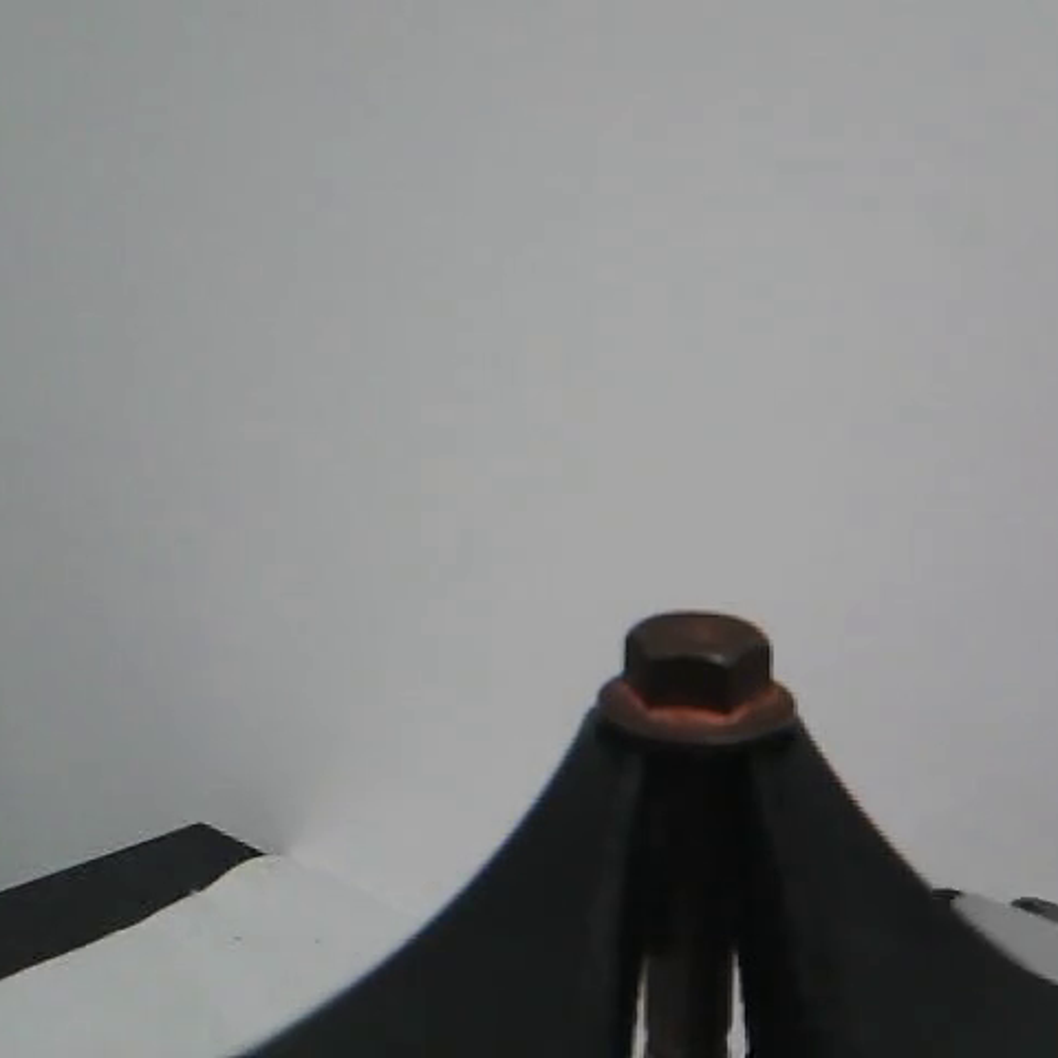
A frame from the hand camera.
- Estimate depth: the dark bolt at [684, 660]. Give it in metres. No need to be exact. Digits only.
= 0.11
